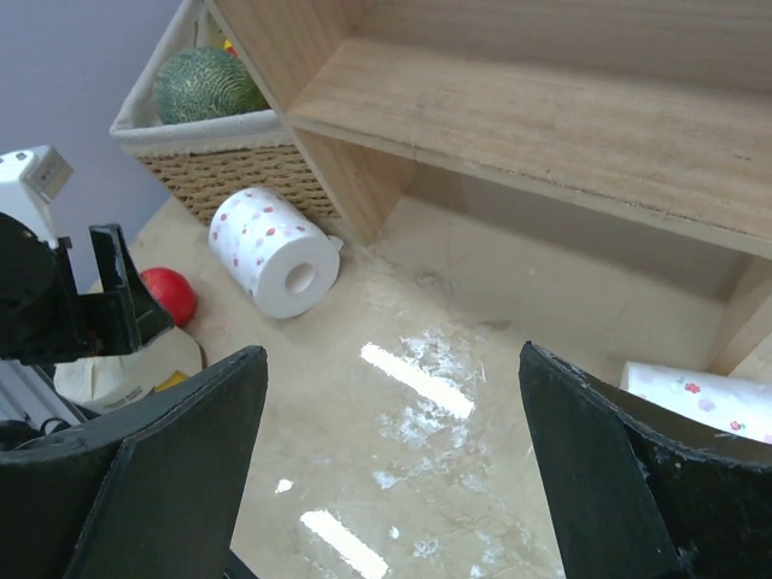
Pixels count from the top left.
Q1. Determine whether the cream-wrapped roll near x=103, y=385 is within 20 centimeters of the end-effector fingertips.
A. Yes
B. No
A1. B

